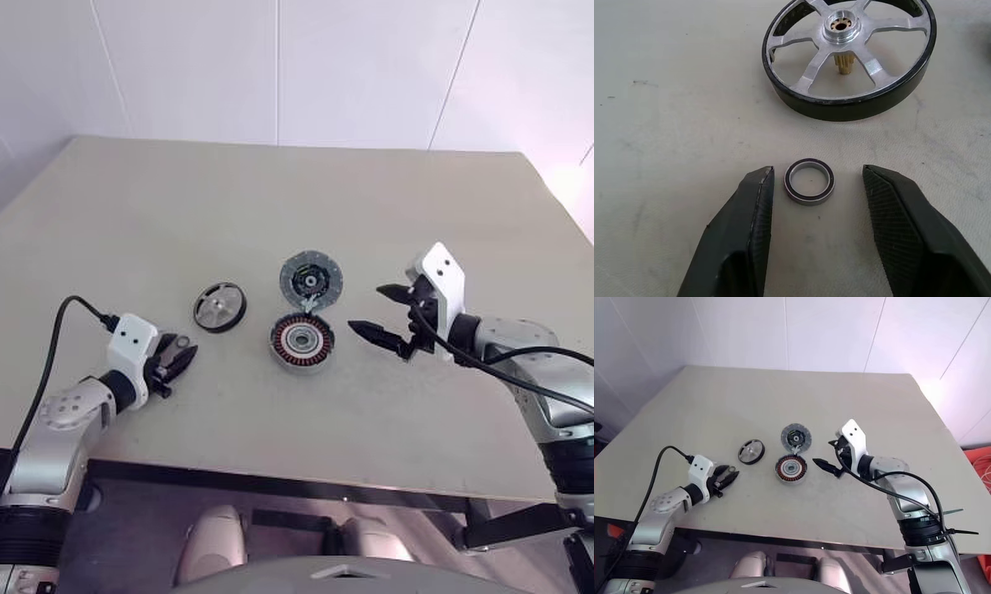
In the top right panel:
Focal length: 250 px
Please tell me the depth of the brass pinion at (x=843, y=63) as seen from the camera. Approx. 11.0 cm
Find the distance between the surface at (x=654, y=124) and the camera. Approx. 12.4 cm
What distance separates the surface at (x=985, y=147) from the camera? Approx. 9.7 cm
